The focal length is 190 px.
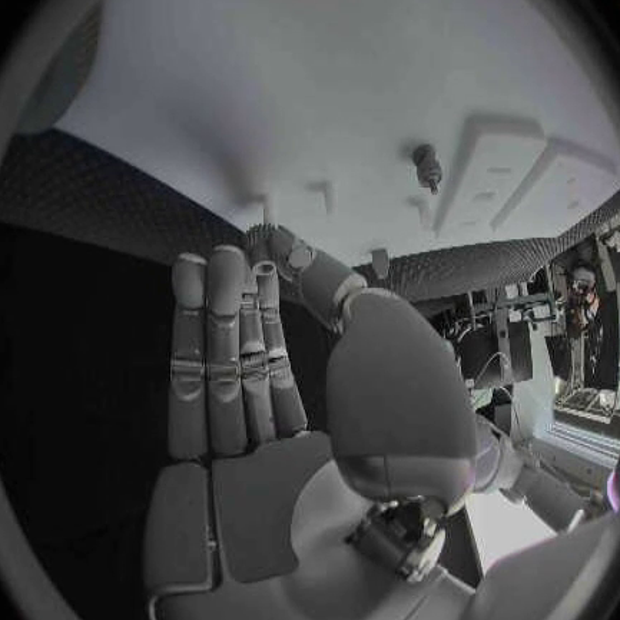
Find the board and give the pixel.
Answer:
[330,95]

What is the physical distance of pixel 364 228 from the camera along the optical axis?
0.544 ft

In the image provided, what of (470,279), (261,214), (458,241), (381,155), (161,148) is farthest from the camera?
(470,279)

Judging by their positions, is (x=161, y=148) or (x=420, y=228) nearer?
(x=161, y=148)

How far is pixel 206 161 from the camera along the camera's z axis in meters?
0.083

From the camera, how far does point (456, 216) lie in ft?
0.425

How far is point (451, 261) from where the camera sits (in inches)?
9.95

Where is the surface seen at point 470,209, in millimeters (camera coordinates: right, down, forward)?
(130, -67, 118)

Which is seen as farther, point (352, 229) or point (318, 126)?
point (352, 229)

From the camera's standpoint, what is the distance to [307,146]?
0.086 meters

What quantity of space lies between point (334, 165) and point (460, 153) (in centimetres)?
7.5

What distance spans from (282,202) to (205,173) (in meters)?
0.054

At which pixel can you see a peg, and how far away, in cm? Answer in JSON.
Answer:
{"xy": [428, 165], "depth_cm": 8.1}

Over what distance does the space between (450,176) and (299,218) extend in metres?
0.113

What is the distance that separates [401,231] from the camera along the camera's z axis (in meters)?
0.171

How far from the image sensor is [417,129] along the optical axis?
7.2cm

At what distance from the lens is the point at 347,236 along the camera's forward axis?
0.592 ft

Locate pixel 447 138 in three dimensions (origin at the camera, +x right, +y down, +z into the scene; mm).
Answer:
(73, -74, 72)
